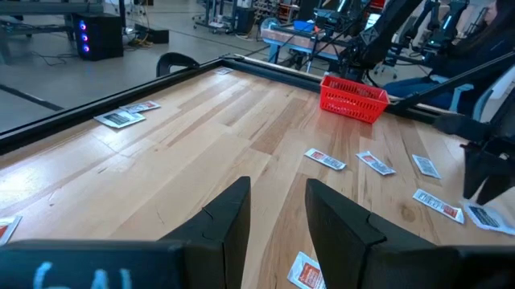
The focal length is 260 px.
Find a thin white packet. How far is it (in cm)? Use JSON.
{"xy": [314, 153], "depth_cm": 43.1}
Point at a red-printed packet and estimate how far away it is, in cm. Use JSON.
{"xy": [453, 212], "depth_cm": 36.0}
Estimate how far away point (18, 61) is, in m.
2.494
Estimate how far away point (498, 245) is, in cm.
31.9
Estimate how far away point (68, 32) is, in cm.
289.2
